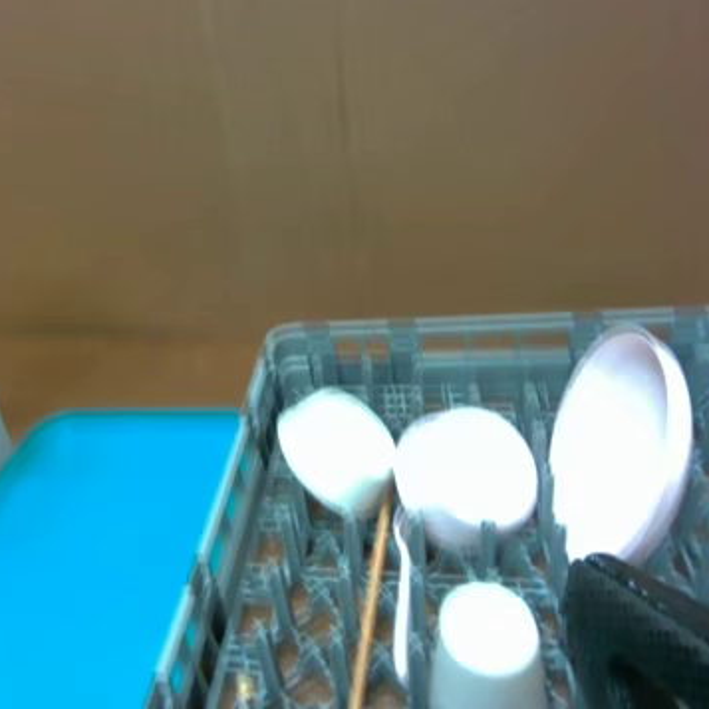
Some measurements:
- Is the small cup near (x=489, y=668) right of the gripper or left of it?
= right
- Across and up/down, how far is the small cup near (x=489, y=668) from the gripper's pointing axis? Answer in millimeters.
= 129 right; 246 down
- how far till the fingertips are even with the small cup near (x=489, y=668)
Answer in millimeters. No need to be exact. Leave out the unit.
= 186
